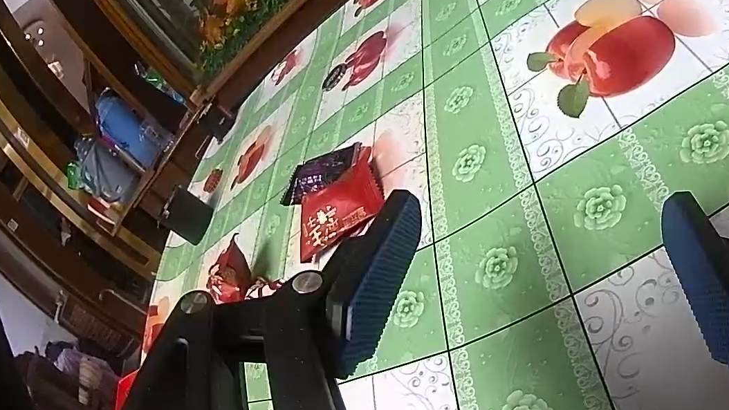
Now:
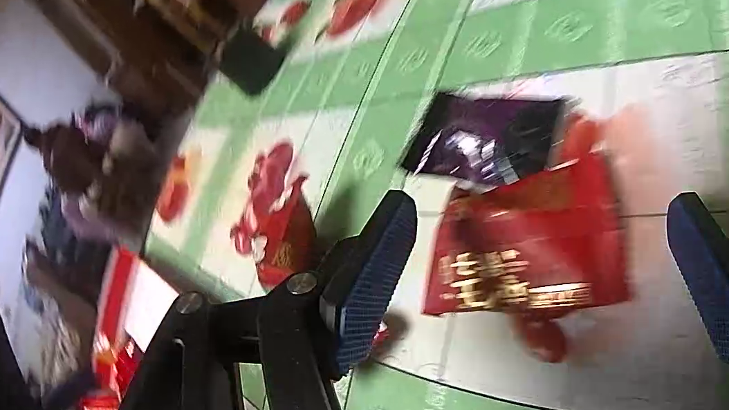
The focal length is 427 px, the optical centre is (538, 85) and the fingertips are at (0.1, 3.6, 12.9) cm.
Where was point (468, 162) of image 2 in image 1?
[311, 187]
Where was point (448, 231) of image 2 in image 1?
[303, 213]
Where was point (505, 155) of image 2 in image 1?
[328, 177]
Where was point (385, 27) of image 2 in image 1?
[271, 160]
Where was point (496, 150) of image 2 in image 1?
[323, 176]
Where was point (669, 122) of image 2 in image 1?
[399, 130]
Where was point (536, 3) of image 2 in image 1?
[344, 109]
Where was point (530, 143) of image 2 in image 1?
[339, 168]
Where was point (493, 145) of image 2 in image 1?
[322, 175]
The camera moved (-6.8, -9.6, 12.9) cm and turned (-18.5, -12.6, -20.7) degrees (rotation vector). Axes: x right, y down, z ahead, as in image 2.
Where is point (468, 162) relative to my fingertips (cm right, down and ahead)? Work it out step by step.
Match in image 1: (311, 187)
Lens distortion: large, but it mostly cancels out here
Corrected for the turn = (311, 187) rotated by (18.5, 12.6, 20.7) degrees = (423, -17)
Shift in y = -17 - 162 = -179 px
Pixels from centre = -17 - 85 = -102 px
Depth = (focal length * move down - pixels from centre * move ahead) / shift = (427 * (-9.6) - (-102) * 12.9) / (-179) = (-4099.2 - (-1315.8)) / (-179) = -2783.4 / (-179) = 15.5 cm
Right of the camera = (x - centre x) * depth / focal length = (468 - 538) * 15.5 / 427 = -2.5 cm
Down from the camera = (y - centre y) * depth / focal length = (162 - 85) * 15.5 / 427 = 2.8 cm
From the fingertips = (right, down, depth) - fingertips = (-2.5, 2.8, 15.5) - (0.1, 3.6, 12.9) = (-2.6, -0.8, 2.6) cm
Is that point where the fingertips would close? no
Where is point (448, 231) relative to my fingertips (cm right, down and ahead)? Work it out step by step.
Match in image 1: (303, 213)
Lens distortion: large, but it mostly cancels out here
Corrected for the turn = (303, 213) rotated by (18.5, 12.6, 20.7) degrees = (412, 4)
Shift in y = 4 - 231 = -227 px
Pixels from centre = 4 - 85 = -81 px
Depth = (focal length * move down - pixels from centre * move ahead) / shift = (427 * (-9.6) - (-81) * 12.9) / (-227) = (-4099.2 - (-1044.9)) / (-227) = -3054.3 / (-227) = 13.5 cm
Right of the camera ≈ -3.0 cm
Down from the camera ≈ 4.9 cm
From the fingertips = (right, down, depth) - fingertips = (-3.0, 4.9, 13.5) - (0.1, 3.6, 12.9) = (-3.1, 1.3, 0.6) cm
Is that point where the fingertips would close? maybe
